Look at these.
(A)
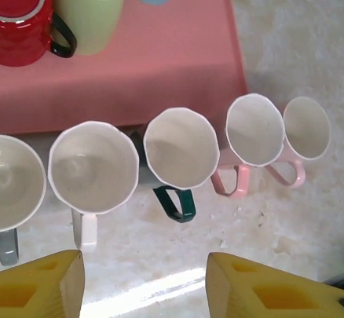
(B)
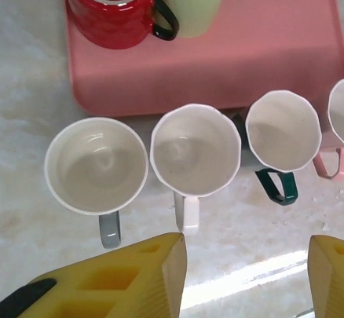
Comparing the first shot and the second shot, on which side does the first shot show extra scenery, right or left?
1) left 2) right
2
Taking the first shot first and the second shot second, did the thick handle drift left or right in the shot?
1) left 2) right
2
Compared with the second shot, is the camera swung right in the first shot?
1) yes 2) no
1
